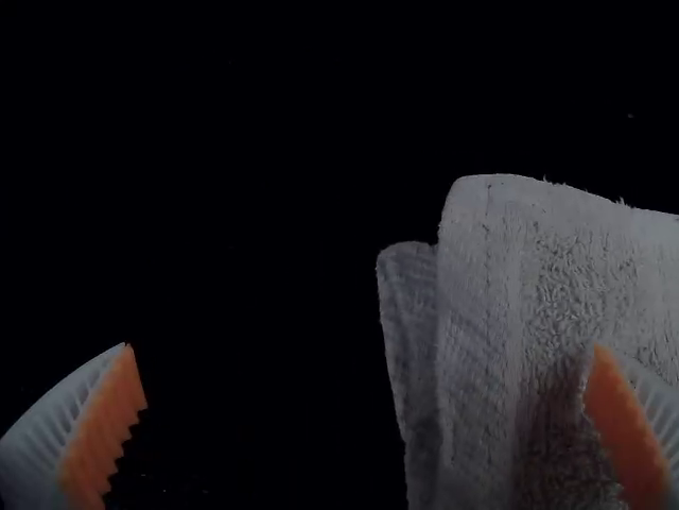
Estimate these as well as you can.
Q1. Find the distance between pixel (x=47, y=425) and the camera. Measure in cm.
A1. approx. 8.9cm

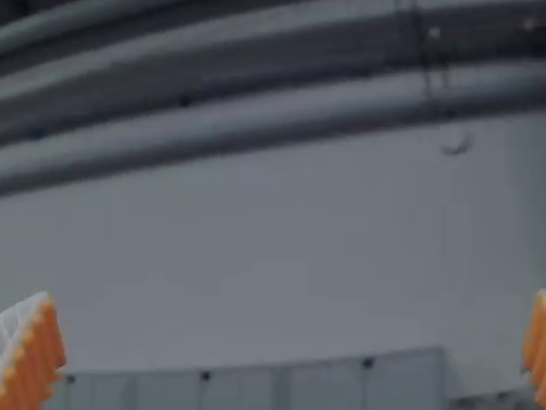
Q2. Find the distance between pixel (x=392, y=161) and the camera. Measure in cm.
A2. approx. 221.2cm

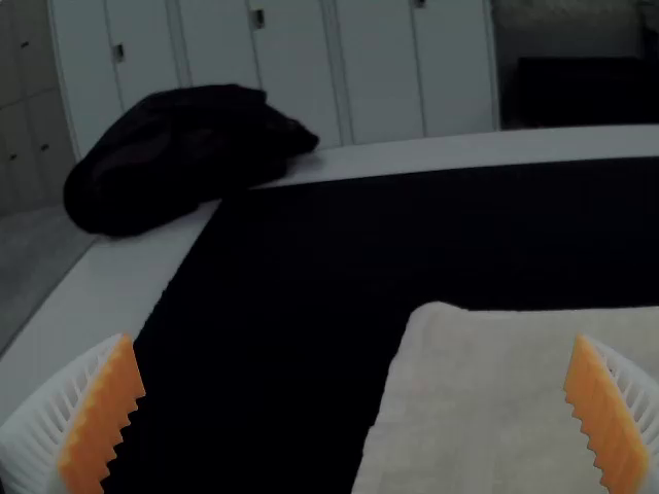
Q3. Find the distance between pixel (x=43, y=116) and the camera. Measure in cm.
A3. approx. 331.0cm

